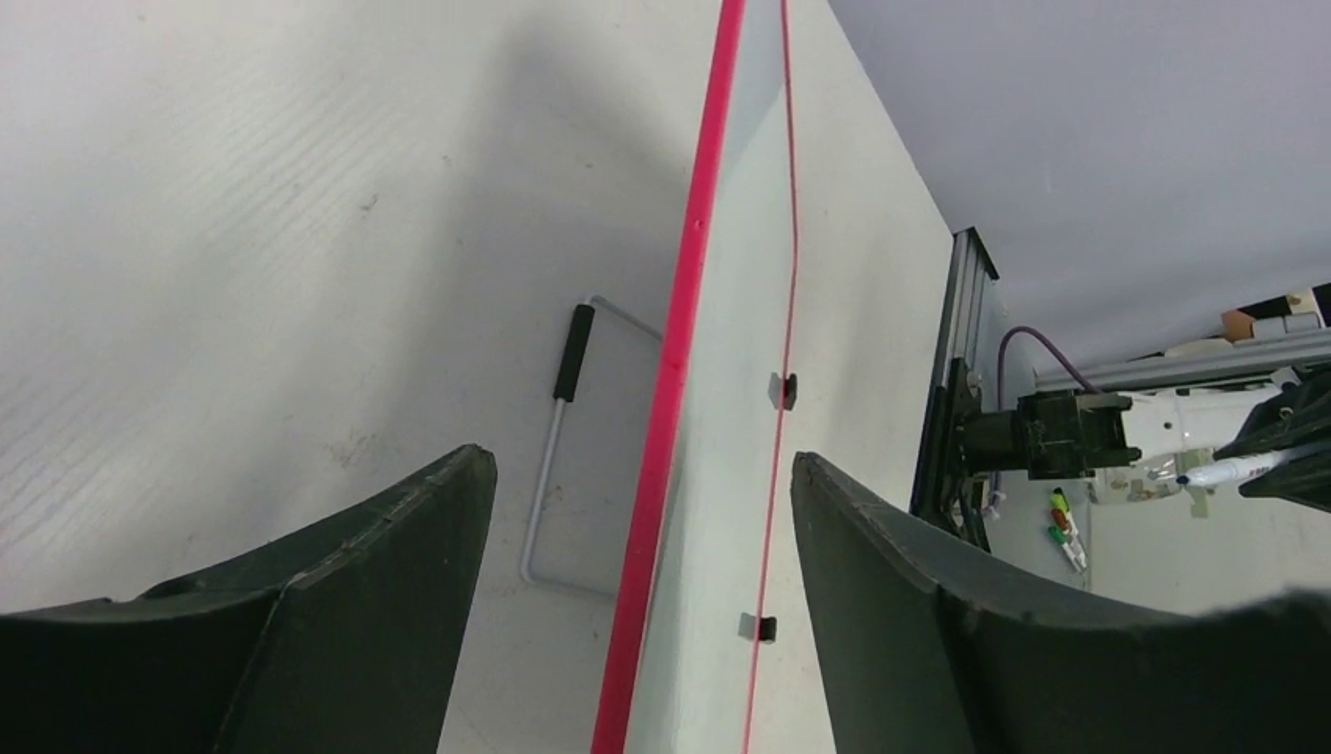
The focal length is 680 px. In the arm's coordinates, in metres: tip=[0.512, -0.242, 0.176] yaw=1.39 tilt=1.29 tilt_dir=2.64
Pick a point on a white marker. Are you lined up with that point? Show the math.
White marker: pixel (1236, 470)
Where the gripper would land, going straight down: (638, 462)
Offset right in the image ≈ 0.272 m
Offset up in the image ≈ 0.018 m
Image right, in the arm's axes = (cos(yaw), sin(yaw)) = (cos(1.39), sin(1.39)) = (0.180, 0.984)
Image up, in the arm's axes = (-sin(yaw), cos(yaw)) = (-0.984, 0.180)
Move = offset right × image right + offset up × image up = 0.272 × (0.180, 0.984) + 0.018 × (-0.984, 0.180) = (0.031, 0.271) m
Goal = tip + move = (0.512, -0.242) + (0.031, 0.271) = (0.543, 0.029) m
Distance to move = √(0.031² + 0.271²) = 0.273 m
Lined up (within 0.02 m)? 0.273 ≥ 0.02, so no
